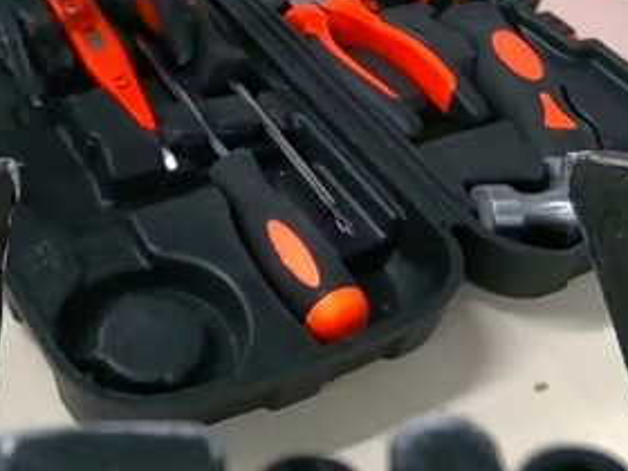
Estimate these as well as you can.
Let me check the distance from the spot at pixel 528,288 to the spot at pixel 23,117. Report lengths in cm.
The distance separating the spot at pixel 528,288 and the spot at pixel 23,117 is roughly 20 centimetres.
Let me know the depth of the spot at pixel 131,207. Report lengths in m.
The distance from the camera to the spot at pixel 131,207 is 0.32 metres.
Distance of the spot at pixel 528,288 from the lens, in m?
The spot at pixel 528,288 is at a depth of 0.33 metres.
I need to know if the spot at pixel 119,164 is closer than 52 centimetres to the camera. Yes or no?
Yes.
